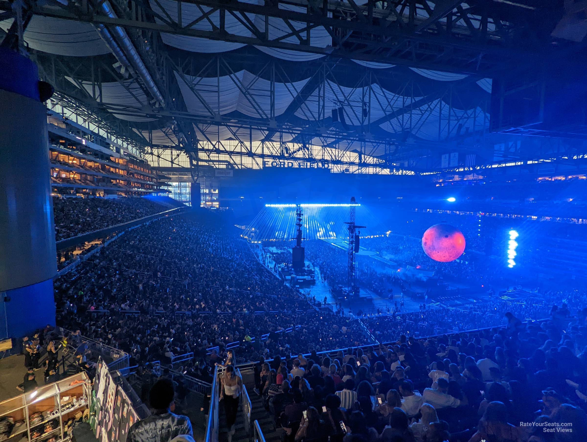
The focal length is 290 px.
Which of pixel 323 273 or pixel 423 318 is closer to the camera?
pixel 423 318

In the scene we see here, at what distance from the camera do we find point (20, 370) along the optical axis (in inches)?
217

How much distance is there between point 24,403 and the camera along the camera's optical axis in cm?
392

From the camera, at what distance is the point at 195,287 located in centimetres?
1309

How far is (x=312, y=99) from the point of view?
1459cm

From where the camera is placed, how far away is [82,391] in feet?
15.3

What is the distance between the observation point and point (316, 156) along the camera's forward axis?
30125mm

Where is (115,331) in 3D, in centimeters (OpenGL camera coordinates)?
(-464, -287, -754)

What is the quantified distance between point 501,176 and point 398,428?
76.1ft

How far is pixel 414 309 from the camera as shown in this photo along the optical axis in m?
16.1

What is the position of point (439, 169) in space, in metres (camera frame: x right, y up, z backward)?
(10.35, 3.65, -20.59)

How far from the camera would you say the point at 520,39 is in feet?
15.7

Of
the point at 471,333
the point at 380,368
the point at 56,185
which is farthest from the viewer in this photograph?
the point at 56,185

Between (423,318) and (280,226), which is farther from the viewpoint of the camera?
(280,226)

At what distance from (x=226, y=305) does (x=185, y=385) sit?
6.75 metres

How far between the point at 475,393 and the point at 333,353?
302 cm

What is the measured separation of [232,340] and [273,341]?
3.92 ft

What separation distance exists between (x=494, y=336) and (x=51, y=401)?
7933 mm

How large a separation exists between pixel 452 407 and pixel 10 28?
7728 mm

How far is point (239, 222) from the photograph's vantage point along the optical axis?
30.4 meters

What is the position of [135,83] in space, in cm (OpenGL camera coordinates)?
(-635, 553, -1164)

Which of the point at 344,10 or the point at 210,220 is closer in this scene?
the point at 344,10

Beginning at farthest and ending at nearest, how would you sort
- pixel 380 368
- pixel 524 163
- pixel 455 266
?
pixel 455 266 → pixel 524 163 → pixel 380 368
